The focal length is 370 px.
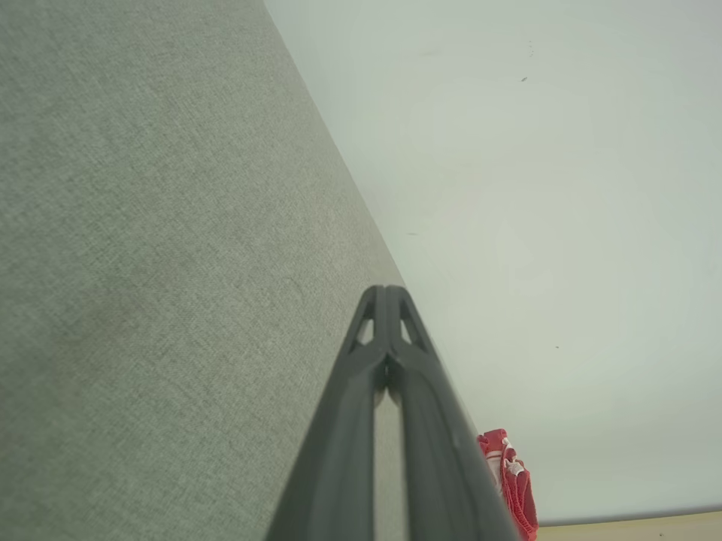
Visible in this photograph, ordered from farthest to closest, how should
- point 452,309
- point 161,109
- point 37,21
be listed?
point 452,309, point 161,109, point 37,21

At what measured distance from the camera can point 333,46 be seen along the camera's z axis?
0.541 metres

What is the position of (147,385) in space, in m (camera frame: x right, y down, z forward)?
(-0.089, 0.048, 0.150)

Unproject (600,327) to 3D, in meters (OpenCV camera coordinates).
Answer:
(0.501, 0.120, 0.739)

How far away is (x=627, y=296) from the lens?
0.696 meters

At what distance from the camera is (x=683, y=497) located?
3.254 ft

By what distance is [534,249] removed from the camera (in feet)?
2.195

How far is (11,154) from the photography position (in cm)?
12.9

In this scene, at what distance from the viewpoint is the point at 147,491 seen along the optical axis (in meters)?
0.139

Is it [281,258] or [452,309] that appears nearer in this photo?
[281,258]

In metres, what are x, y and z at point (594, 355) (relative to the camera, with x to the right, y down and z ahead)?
(0.514, 0.186, 0.776)

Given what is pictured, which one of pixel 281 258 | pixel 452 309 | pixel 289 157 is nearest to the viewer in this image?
pixel 281 258

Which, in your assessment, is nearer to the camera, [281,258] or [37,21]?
[37,21]

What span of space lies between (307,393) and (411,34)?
51.7 centimetres

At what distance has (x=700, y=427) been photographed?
2.609ft

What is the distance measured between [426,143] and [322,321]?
1.397 feet

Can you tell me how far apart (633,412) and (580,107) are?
0.752 meters

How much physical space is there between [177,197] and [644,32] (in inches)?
25.18

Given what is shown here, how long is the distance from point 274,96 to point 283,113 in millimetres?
15

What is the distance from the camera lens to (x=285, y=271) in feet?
0.827

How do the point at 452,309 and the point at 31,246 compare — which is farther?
the point at 452,309

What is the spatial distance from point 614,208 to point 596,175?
0.242ft

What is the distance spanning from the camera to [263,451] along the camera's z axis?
191mm
